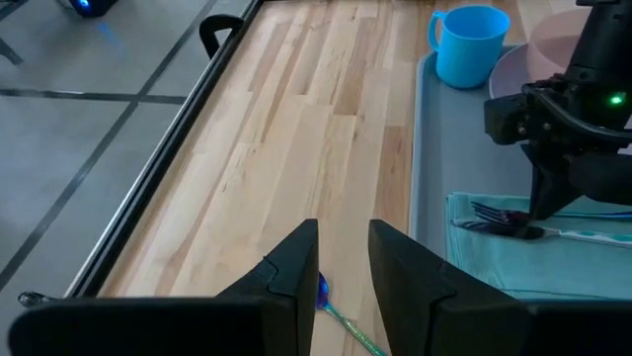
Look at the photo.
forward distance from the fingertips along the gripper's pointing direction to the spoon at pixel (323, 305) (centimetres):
18
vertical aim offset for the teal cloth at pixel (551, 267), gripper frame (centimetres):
14 down
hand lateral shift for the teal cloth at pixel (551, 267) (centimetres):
22 right
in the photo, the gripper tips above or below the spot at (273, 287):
above
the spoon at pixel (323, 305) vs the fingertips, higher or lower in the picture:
lower
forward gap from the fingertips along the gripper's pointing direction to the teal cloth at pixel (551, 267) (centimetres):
17
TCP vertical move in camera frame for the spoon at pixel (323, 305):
down
